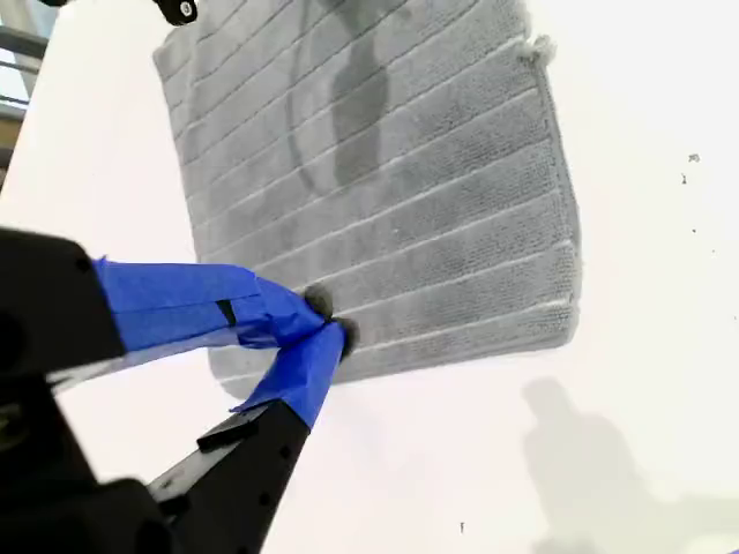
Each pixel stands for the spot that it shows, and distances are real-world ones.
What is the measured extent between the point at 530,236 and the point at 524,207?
15mm

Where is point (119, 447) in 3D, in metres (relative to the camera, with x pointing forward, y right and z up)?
(0.571, -0.277, -0.186)

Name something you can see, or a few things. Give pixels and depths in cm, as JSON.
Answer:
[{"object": "whole towel", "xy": [381, 185], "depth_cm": 31.7}]

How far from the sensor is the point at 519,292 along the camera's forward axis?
259mm

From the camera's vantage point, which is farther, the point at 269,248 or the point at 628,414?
the point at 269,248

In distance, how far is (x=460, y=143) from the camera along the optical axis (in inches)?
11.01

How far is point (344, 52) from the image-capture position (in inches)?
13.27

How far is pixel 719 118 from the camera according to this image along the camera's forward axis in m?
0.201

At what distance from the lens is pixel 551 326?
24.8 centimetres

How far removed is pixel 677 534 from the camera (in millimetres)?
214

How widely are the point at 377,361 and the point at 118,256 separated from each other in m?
0.384

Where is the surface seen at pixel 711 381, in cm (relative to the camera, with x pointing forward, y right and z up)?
(20.6, 13.3, -4.1)

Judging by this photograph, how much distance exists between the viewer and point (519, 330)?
0.850ft

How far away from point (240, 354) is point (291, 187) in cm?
14.1

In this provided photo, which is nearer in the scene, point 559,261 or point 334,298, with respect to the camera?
point 559,261

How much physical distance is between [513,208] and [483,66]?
76 millimetres

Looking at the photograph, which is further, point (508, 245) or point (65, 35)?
point (65, 35)

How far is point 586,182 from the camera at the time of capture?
9.33 inches
